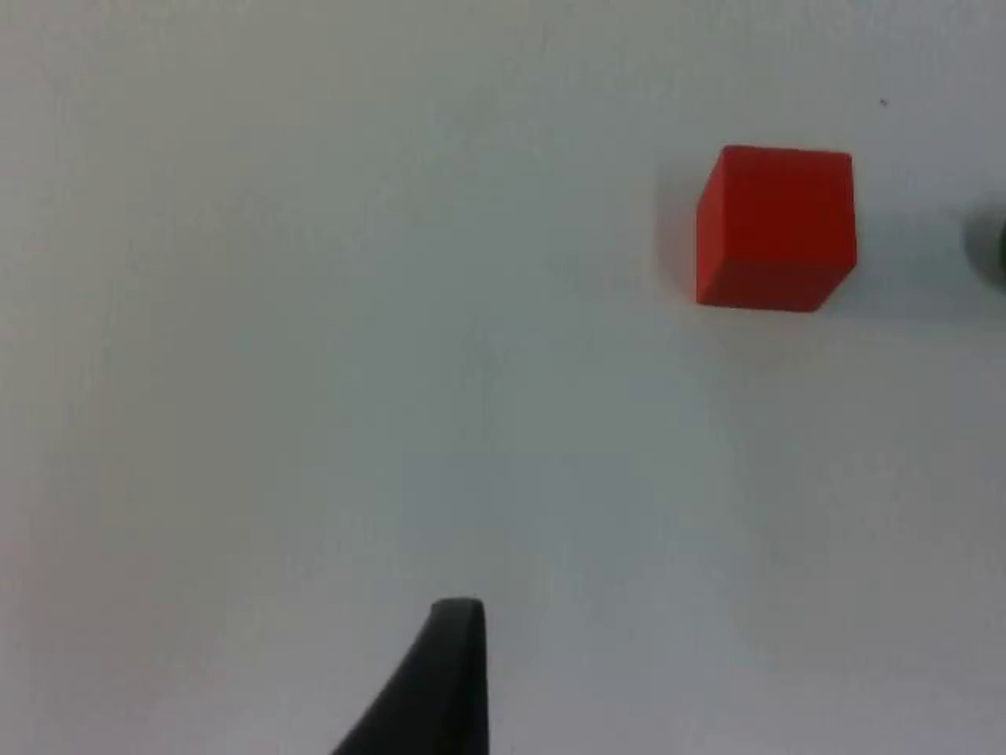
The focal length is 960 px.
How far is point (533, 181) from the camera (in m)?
0.409
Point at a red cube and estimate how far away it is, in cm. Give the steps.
Pixel: (777, 208)
Edge pixels: (772, 309), (781, 149)
Size in pixels = √((781 - 772)² + (309 - 149)²) = 160 px
True size ≈ 6.3 cm
Distance from the camera = focal length × true size / size in pixels = 960 × 6.3 / 160 = 37.8 cm
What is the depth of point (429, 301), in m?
0.391
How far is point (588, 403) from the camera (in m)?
0.379
